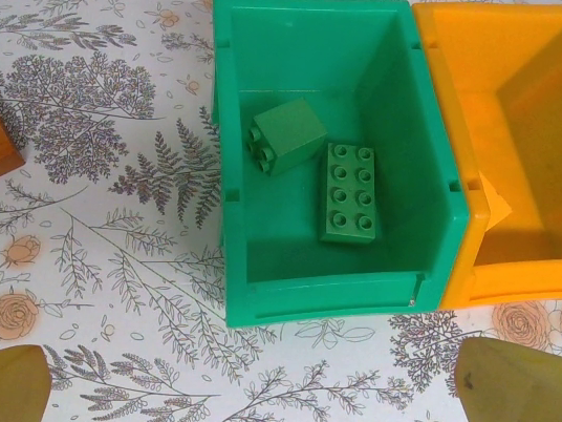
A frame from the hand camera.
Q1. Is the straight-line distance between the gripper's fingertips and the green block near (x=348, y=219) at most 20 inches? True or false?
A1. True

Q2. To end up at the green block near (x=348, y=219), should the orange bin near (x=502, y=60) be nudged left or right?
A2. left

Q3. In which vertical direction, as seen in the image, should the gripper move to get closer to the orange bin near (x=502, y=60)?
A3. up

